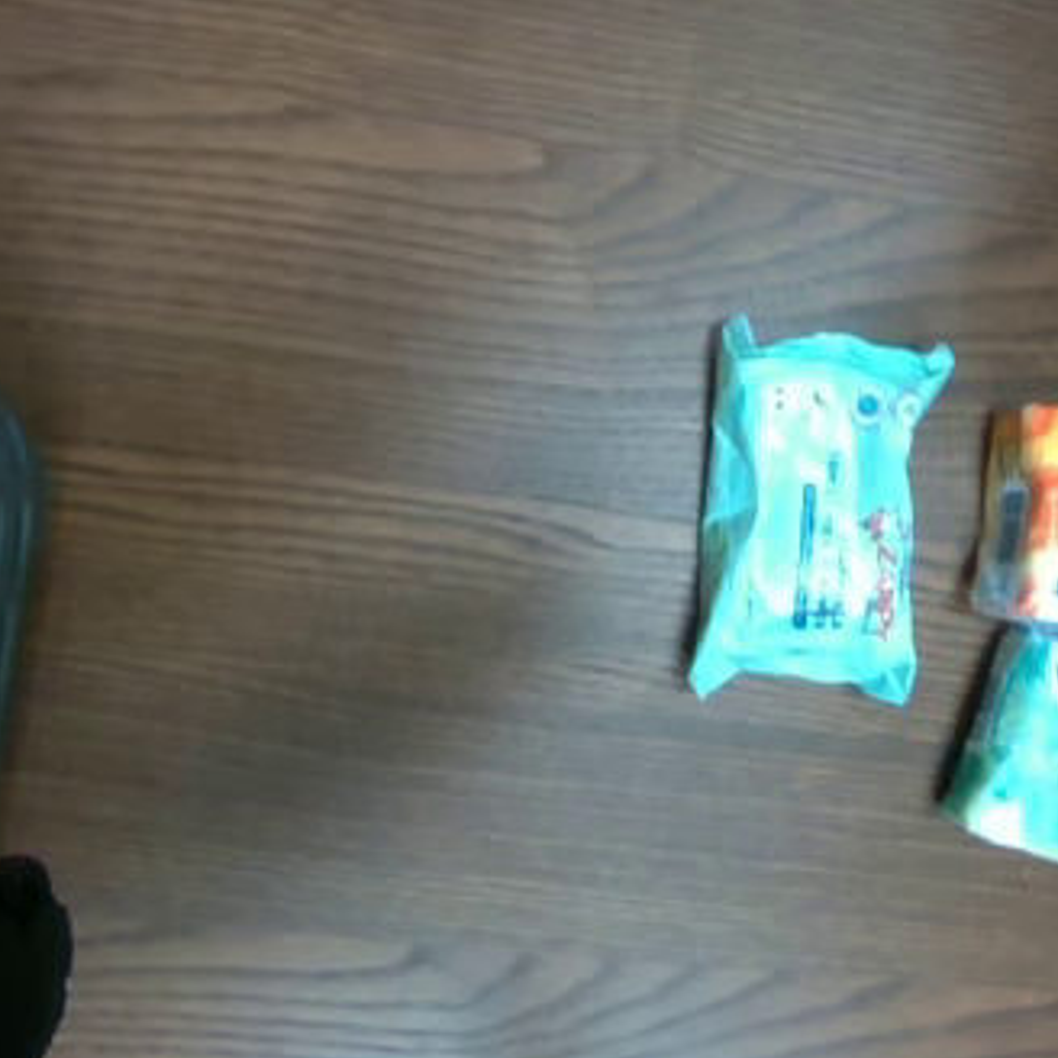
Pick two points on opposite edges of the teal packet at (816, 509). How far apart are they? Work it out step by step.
Real size: about 11.5 cm
Edges: (796, 674), (838, 338)
Apparent size = sqrt((838 - 796)^2 + (674 - 338)^2) = 339 px
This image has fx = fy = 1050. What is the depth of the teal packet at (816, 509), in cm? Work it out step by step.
Depth = focal length * real size / apparent size = 1050 * 11.5 / 339 = 35.6 cm
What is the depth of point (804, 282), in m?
0.373
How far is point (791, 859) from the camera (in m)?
0.387
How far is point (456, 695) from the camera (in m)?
0.370
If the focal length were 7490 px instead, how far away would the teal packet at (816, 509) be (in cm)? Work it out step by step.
Depth = focal length * real size / apparent size = 7490 * 11.5 / 339 = 254.1 cm
